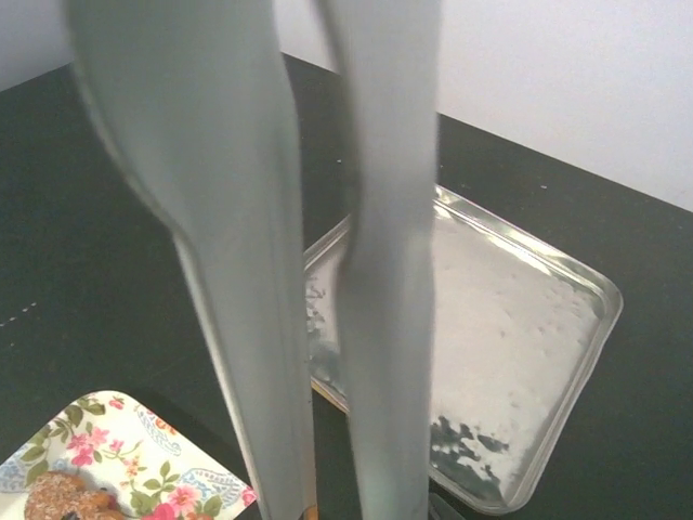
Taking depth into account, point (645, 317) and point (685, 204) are 0.158 m apart.
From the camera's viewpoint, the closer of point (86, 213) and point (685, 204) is point (86, 213).
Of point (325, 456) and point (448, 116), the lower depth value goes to point (325, 456).
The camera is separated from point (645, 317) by 0.308 m.
